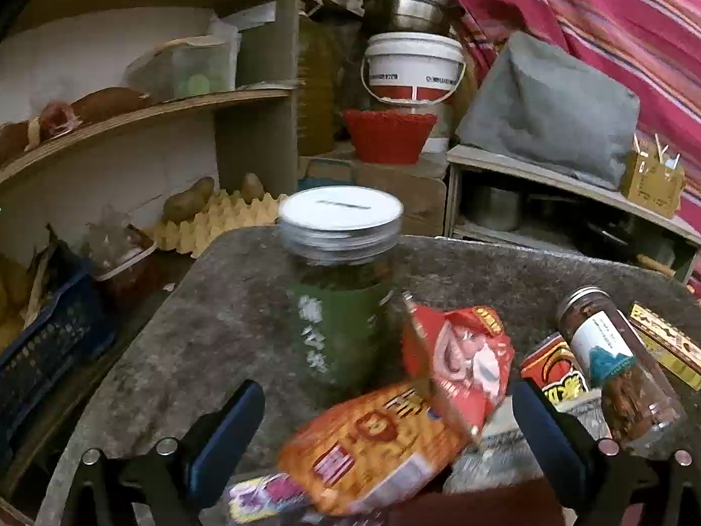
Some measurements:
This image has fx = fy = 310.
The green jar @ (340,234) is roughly 4.9 cm across.
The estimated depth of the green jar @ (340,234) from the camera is 12.6 cm.
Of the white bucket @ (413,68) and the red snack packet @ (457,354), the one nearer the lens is the red snack packet.
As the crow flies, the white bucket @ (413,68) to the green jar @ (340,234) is 82.7 cm.
